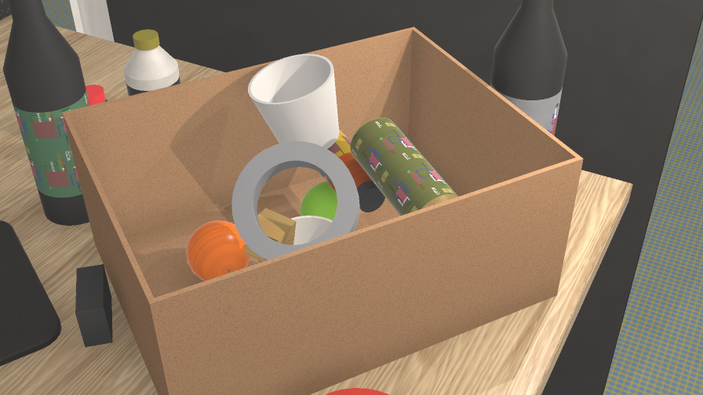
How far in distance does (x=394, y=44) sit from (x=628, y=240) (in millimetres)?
595

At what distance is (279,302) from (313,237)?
0.580 feet

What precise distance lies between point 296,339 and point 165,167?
29.6 cm

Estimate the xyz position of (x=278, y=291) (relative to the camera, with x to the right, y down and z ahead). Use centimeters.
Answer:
(-5.8, 7.5, 67.6)

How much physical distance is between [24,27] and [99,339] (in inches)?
12.43

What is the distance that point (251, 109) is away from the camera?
0.929 meters

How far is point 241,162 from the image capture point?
37.89 inches

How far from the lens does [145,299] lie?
2.091 ft

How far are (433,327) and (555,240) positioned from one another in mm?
144

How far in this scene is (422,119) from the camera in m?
1.013

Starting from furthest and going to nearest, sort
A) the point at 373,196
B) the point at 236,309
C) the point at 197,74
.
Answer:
the point at 197,74 > the point at 373,196 > the point at 236,309

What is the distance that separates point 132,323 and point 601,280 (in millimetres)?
882

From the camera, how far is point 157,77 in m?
1.026

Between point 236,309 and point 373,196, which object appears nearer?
point 236,309

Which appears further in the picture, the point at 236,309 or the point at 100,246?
the point at 100,246

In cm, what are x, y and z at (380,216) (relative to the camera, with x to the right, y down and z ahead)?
(3.3, 2.2, 96.6)

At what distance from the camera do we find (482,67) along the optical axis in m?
1.302

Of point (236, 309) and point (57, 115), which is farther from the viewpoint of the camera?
point (57, 115)

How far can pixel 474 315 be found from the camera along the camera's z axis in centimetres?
81.9

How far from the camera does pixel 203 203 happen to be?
96.9 cm

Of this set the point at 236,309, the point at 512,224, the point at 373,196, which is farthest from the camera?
the point at 373,196

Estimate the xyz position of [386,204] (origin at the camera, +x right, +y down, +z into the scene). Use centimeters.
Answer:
(4.0, 0.9, 98.4)

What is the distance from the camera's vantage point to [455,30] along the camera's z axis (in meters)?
1.289
